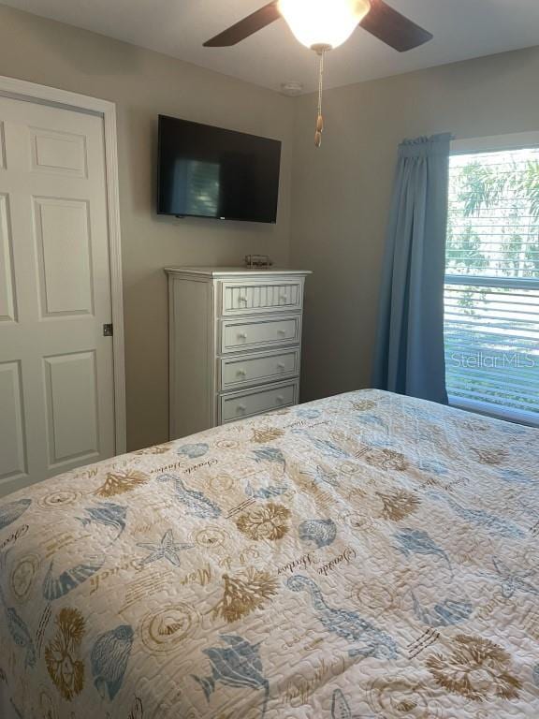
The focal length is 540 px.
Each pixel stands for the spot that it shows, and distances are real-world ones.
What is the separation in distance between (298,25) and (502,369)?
7.30ft

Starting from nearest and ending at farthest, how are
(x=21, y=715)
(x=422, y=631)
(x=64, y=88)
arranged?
(x=422, y=631)
(x=21, y=715)
(x=64, y=88)

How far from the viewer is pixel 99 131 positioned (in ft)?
9.49

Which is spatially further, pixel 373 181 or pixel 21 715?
pixel 373 181

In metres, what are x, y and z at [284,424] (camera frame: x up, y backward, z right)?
(-0.25, -2.05, 0.06)

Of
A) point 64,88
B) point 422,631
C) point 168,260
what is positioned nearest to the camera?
point 422,631

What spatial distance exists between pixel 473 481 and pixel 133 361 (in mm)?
2211

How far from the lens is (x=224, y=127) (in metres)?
3.49

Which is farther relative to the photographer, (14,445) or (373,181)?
(373,181)

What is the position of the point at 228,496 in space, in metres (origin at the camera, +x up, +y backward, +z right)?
(-0.38, -1.48, -0.11)

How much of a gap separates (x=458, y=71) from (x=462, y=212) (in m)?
0.79

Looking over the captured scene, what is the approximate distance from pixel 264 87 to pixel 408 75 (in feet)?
3.19

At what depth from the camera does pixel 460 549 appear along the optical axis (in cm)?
127

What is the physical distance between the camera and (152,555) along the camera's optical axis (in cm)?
118

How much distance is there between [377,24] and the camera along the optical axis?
1875mm

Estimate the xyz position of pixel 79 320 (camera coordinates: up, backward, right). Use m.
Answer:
(0.22, -2.98, -1.06)

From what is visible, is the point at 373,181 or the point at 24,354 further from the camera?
the point at 373,181

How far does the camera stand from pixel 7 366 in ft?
9.04

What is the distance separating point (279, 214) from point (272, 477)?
2.78 metres

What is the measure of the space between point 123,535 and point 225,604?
13.8 inches

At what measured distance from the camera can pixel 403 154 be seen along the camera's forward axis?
3.27 meters

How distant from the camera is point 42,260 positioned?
279 cm

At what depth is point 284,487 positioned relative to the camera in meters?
1.55
